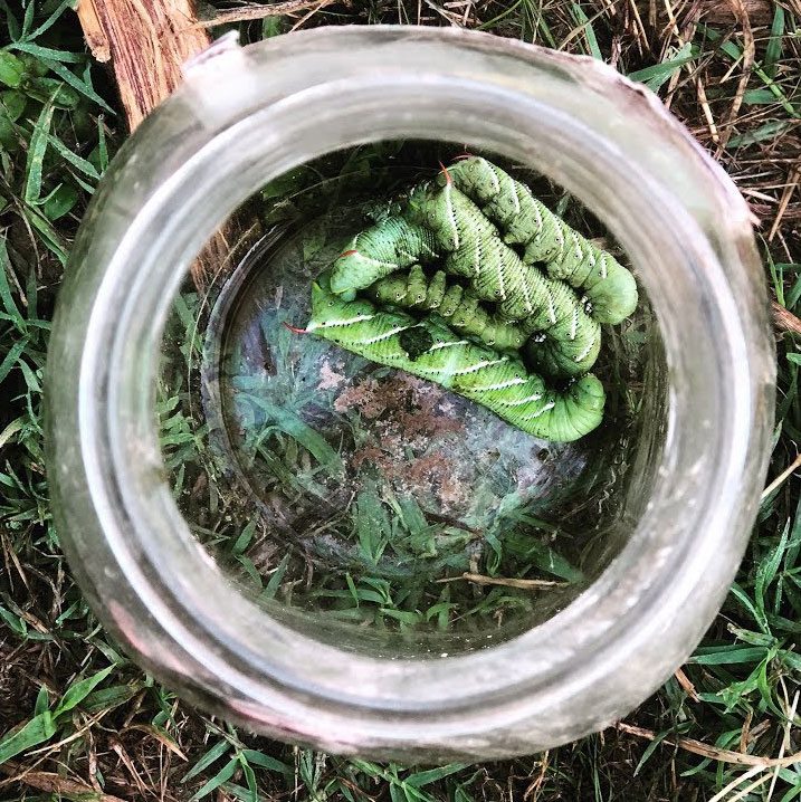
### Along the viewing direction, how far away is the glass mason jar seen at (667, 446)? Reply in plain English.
That's 19.6 cm.

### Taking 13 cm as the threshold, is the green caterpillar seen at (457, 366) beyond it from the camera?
yes

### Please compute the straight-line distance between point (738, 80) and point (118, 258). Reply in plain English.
12.5 cm or so.

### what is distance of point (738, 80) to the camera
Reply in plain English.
Roughly 24.4 cm.

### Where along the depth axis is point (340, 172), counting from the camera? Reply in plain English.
Approximately 22.2 cm.

